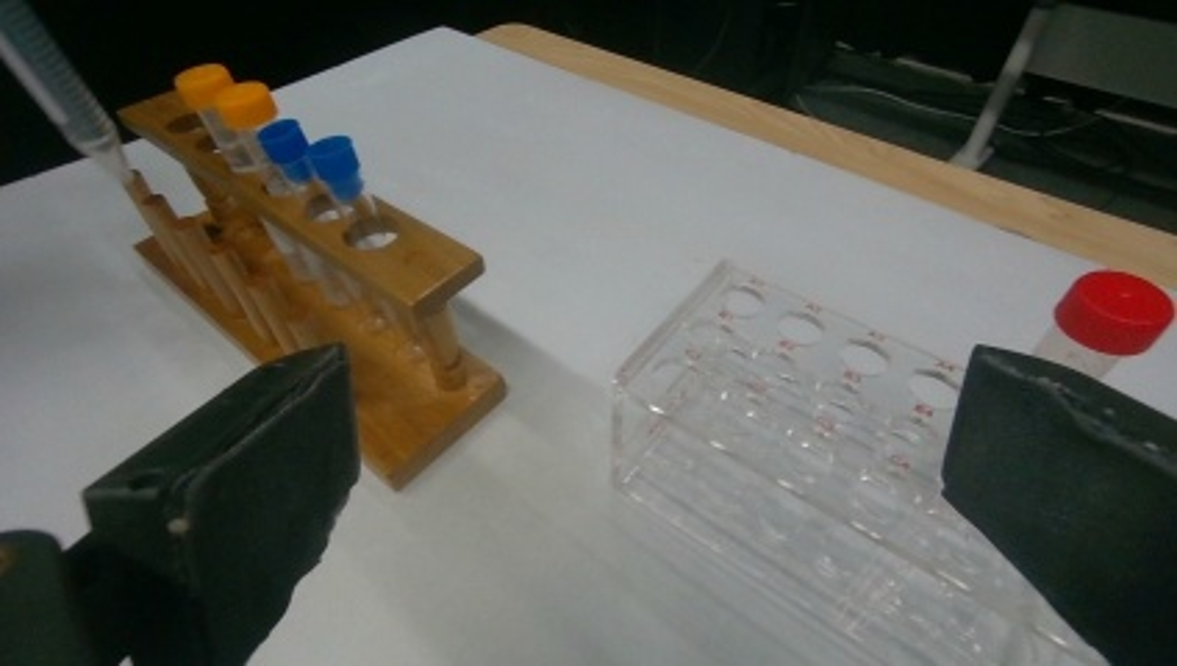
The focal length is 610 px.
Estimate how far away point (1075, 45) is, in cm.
132.1
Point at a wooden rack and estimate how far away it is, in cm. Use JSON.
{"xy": [431, 389], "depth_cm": 27.3}
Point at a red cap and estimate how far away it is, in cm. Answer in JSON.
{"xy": [1114, 312], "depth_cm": 14.5}
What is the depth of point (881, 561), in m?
0.228
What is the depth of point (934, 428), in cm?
18.9
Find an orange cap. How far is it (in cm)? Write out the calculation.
Location: (248, 106)
Edges: (223, 115), (271, 94)
Span in pixels = √((271 − 223)² + (115 − 94)²) = 52 px
Actual span ≈ 2.0 cm
Depth = focal length × actual span ÷ span in pixels = 610 × 2.0 ÷ 52 = 23.5 cm
